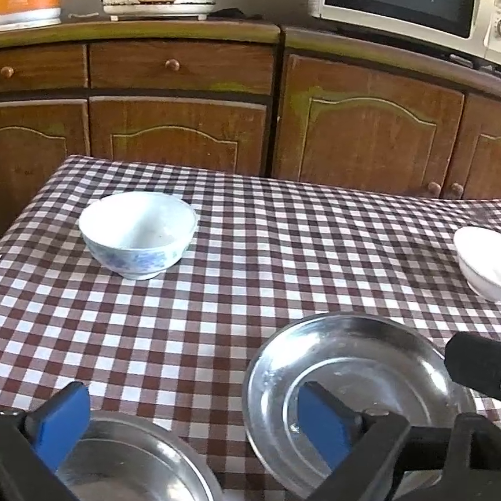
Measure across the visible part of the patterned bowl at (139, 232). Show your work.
Real size ≈ 12.5 cm
Edge pixels: (86, 247), (198, 221)
Apparent size = √((198 − 86)² + (247 − 221)²) = 115 px
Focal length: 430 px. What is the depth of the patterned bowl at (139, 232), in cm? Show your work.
Depth = focal length × real size ÷ apparent size = 430 × 12.5 ÷ 115 = 46.7 cm
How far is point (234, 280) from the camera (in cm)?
49.1
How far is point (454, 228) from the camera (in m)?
0.620
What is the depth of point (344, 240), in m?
0.568
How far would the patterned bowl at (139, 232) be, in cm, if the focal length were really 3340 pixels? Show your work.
Depth = focal length × real size ÷ apparent size = 3340 × 12.5 ÷ 115 = 363.0 cm
